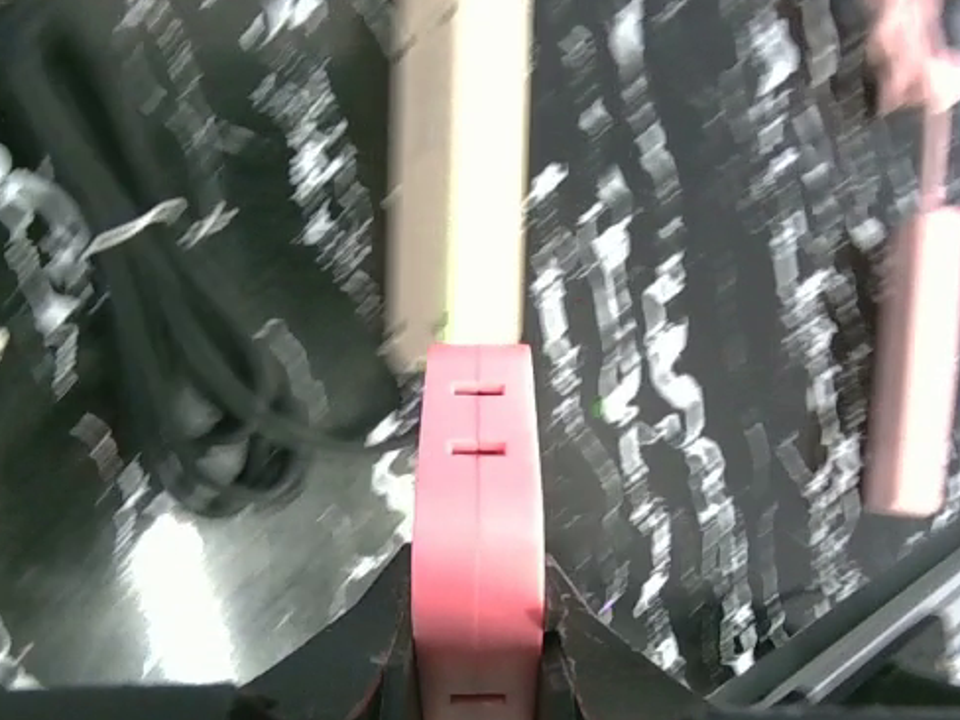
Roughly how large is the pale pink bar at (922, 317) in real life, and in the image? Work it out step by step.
Physical span ≈ 20.0 cm
Edge pixels: (900, 513), (935, 208)
Span in the image = √((935 − 900)² + (513 − 208)²) = 307 px
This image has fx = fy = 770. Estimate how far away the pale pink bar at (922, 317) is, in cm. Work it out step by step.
Distance = focal length × physical span / span in the image = 770 × 20.0 / 307 = 50.2 cm
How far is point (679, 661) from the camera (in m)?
0.419
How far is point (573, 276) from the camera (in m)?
0.364
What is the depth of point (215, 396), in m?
0.271
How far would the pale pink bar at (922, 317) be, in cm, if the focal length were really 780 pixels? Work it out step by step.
Distance = focal length × physical span / span in the image = 780 × 20.0 / 307 = 50.8 cm
